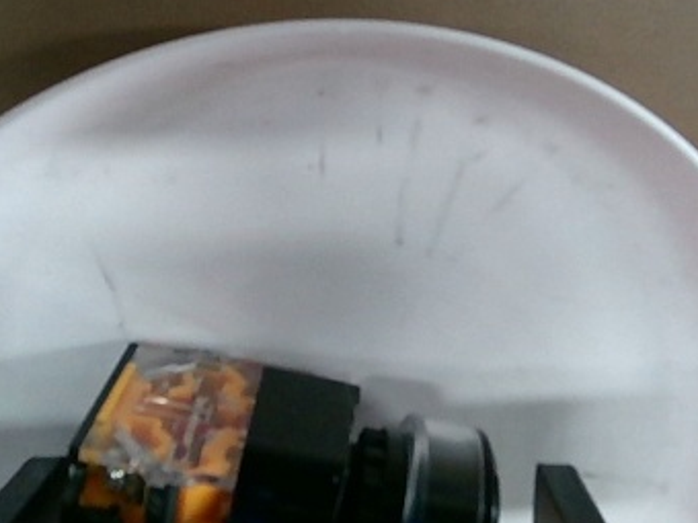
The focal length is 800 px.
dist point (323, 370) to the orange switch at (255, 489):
3.6 centimetres
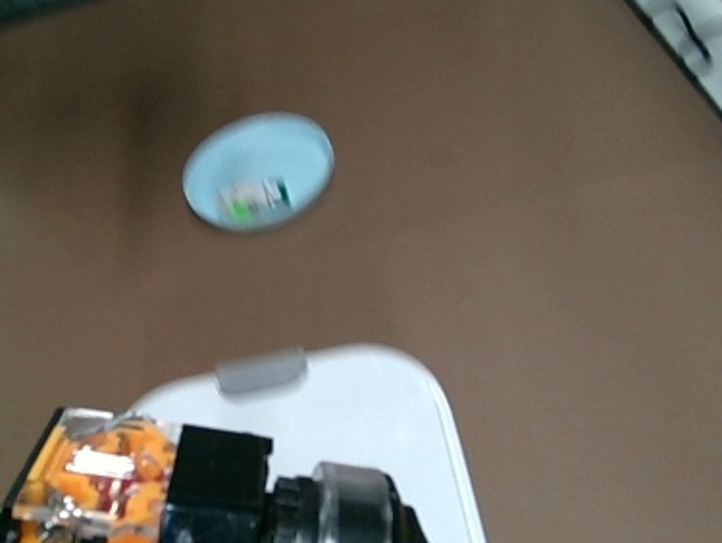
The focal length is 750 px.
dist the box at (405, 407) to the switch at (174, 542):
37.2 centimetres
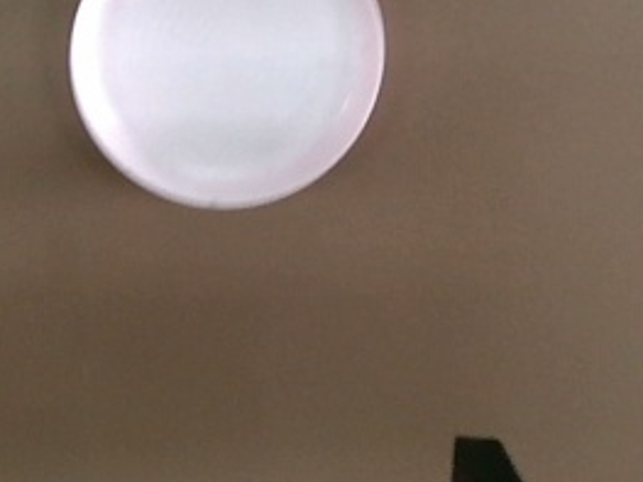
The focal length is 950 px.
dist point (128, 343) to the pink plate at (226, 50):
21.1 centimetres
